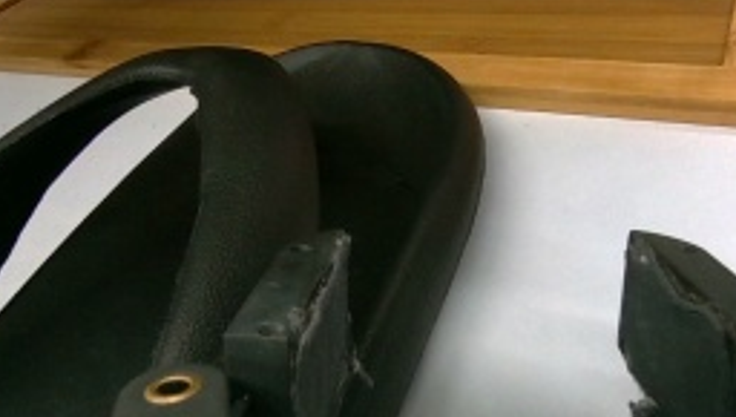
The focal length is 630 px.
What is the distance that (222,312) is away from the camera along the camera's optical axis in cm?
8.4

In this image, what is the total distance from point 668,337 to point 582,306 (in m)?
0.070

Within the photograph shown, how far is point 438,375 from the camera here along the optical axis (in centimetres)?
14.5

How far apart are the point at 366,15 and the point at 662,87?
145mm

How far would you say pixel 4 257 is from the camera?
0.154 meters

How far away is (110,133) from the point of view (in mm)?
277

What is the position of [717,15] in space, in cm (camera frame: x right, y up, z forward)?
(12.9, 7.1, 22.2)

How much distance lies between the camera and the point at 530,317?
0.150 metres

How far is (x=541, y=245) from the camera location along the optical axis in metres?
0.167

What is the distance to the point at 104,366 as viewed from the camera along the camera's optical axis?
13.2cm

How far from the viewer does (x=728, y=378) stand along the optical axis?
6.6 cm

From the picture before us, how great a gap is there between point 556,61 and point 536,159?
4.5 centimetres

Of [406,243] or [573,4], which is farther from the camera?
[573,4]

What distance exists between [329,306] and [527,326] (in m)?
0.082

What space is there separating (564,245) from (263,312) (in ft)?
0.368

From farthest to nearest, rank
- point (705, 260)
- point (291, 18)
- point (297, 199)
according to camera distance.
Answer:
1. point (291, 18)
2. point (297, 199)
3. point (705, 260)

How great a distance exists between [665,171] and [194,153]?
145 mm

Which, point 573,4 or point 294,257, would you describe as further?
point 573,4

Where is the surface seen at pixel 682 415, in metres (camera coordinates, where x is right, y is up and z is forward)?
(0.041, -0.027, 0.077)

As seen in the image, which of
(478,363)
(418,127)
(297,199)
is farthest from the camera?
(418,127)

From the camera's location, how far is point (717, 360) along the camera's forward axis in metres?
0.069

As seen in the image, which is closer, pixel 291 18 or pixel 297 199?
pixel 297 199

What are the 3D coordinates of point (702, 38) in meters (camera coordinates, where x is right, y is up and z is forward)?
(0.119, 0.060, 0.213)
